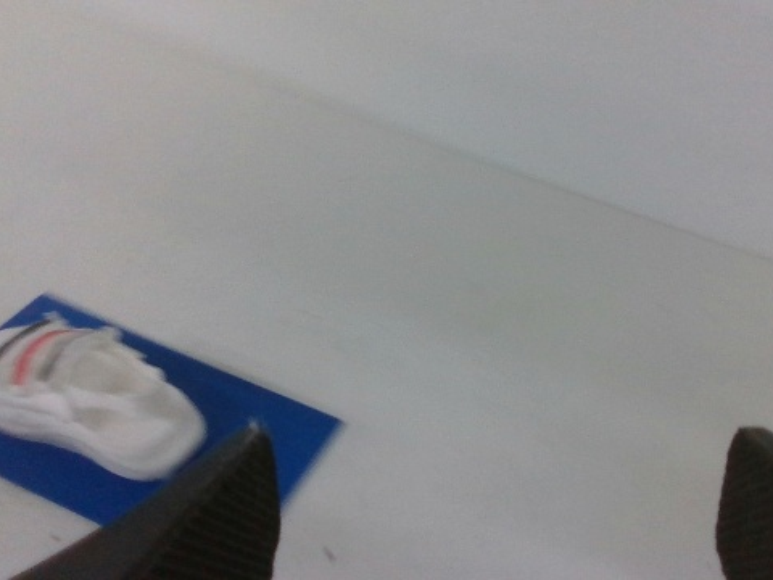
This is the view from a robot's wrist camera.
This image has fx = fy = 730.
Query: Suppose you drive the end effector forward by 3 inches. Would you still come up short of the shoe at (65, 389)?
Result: Yes.
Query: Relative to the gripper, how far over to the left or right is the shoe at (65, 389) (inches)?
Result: left: 7.6
